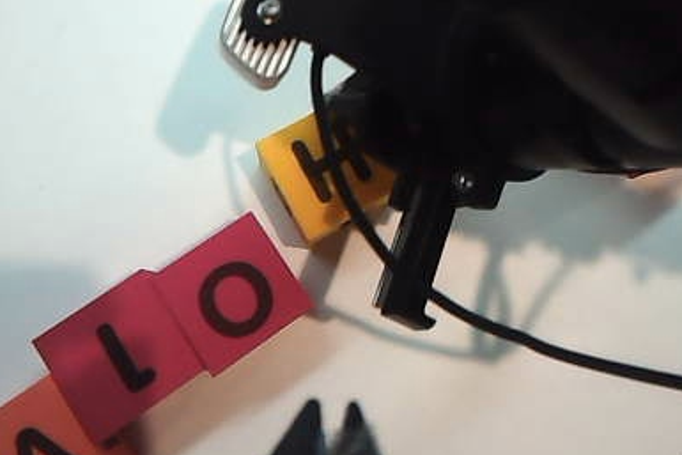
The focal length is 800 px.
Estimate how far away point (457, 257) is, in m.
0.411
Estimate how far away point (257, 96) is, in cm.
42.0
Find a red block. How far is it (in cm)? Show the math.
Location: (119, 353)
Endpoints: (88, 305), (153, 405)
Span in pixels = √((153 − 88)² + (405 − 305)²) = 119 px
Real span ≈ 5.0 cm
Depth = focal length × real span ÷ span in pixels = 800 × 5.0 ÷ 119 = 33.6 cm
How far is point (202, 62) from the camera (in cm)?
42.1
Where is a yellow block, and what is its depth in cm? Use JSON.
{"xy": [293, 158], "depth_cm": 37.1}
